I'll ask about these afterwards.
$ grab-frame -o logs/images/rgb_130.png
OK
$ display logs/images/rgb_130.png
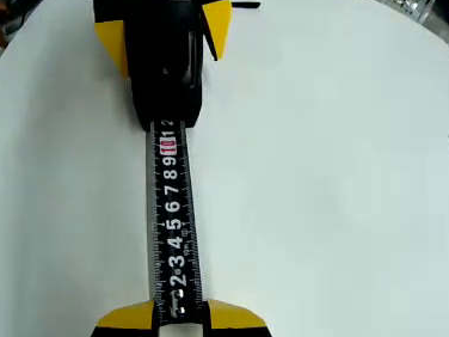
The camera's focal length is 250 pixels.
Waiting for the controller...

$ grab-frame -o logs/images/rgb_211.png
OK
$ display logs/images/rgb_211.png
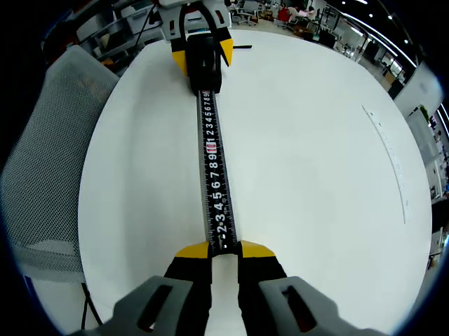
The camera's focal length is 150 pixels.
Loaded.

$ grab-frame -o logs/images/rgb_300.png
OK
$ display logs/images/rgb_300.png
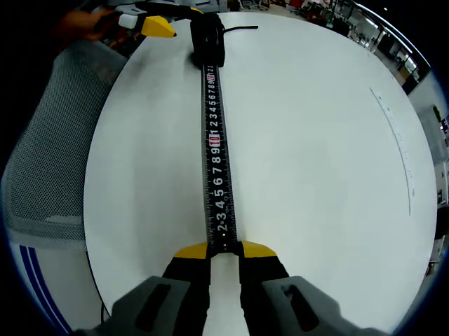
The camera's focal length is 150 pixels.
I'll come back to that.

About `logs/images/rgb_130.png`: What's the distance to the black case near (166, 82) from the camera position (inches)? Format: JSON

{"estimate_in": 5.5}

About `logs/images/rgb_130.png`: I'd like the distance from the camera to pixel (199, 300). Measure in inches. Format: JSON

{"estimate_in": 4.4}

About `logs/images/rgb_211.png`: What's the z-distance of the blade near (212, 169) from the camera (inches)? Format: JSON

{"estimate_in": 5.5}

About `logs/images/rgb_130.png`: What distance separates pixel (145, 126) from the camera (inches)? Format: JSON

{"estimate_in": 6.4}

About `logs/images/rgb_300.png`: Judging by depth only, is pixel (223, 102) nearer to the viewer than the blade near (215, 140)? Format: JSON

{"estimate": false}

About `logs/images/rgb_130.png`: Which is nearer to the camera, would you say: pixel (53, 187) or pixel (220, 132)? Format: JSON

{"estimate": "pixel (53, 187)"}

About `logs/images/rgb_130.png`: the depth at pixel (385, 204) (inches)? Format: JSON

{"estimate_in": 6.8}

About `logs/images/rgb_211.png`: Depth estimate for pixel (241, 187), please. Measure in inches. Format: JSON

{"estimate_in": 5.8}

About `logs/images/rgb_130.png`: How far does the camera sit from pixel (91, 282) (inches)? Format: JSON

{"estimate_in": 4.6}

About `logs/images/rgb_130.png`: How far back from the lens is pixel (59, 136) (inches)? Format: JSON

{"estimate_in": 6.2}

